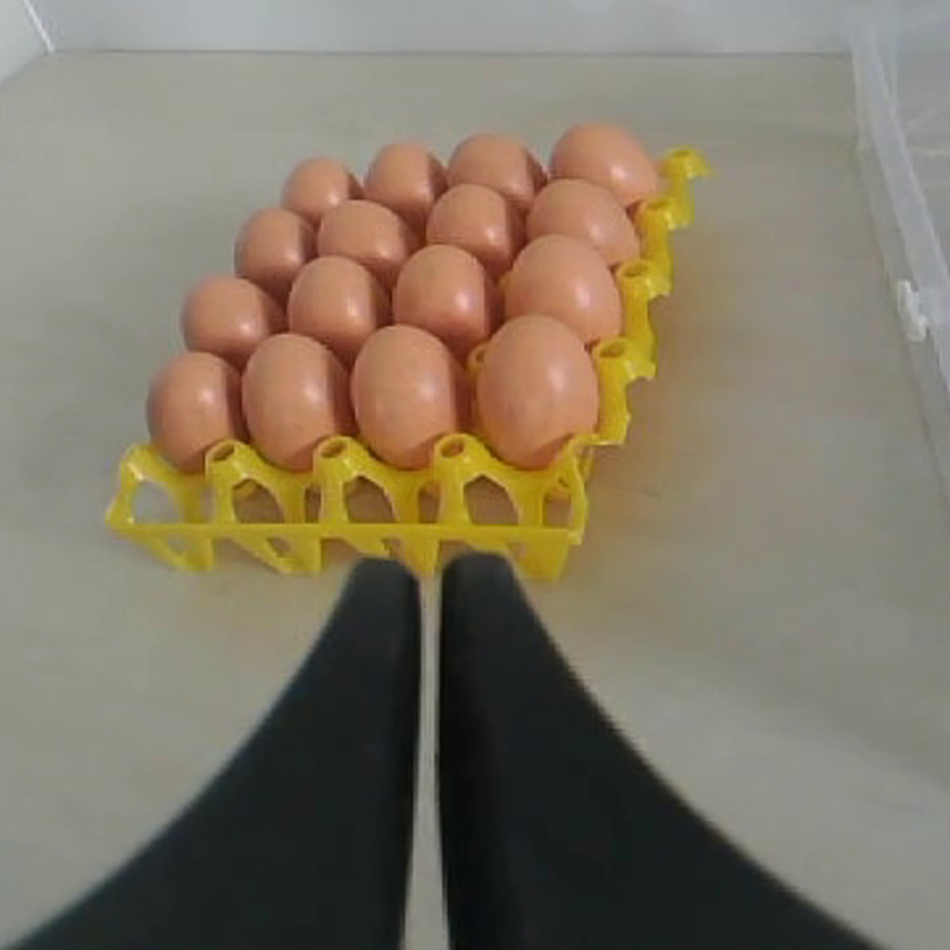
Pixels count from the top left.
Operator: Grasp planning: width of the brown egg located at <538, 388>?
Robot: Around 1.7 inches across.
